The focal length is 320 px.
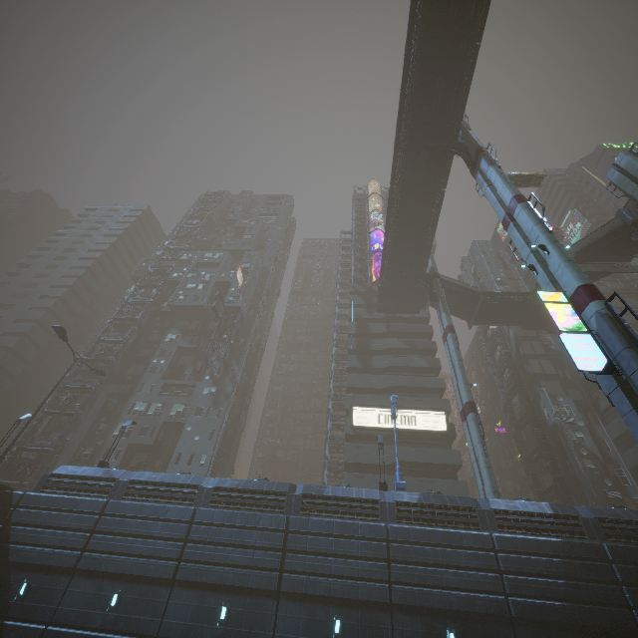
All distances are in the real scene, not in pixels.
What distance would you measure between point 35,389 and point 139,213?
4597 centimetres

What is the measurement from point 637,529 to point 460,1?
37.4 meters

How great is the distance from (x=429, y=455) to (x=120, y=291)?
7384 centimetres

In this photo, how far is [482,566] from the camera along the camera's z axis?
1759 centimetres

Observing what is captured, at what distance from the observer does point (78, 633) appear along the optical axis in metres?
16.5

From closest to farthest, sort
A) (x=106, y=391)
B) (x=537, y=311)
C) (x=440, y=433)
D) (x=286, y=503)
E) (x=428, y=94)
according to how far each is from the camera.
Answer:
1. (x=286, y=503)
2. (x=428, y=94)
3. (x=440, y=433)
4. (x=537, y=311)
5. (x=106, y=391)

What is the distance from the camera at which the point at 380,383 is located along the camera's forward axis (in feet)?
129

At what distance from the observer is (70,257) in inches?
2660

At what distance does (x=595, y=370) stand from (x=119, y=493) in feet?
90.3

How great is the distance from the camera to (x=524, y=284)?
169 feet

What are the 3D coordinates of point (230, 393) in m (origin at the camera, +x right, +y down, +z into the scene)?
(-11.78, 9.92, 42.59)

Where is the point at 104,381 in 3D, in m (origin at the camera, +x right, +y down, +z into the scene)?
(-30.45, 8.83, 45.22)

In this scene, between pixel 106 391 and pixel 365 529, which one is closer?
pixel 365 529

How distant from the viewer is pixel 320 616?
16.7m

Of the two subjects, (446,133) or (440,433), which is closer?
(446,133)

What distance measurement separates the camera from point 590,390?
125 feet

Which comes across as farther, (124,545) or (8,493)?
(8,493)

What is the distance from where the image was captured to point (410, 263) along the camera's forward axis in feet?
133

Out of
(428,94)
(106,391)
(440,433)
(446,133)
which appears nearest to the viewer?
(428,94)

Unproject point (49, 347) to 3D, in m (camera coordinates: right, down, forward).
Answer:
(-47.76, 5.03, 56.50)

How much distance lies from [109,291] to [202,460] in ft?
171

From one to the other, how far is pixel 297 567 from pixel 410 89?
1440 inches

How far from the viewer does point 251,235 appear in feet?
222
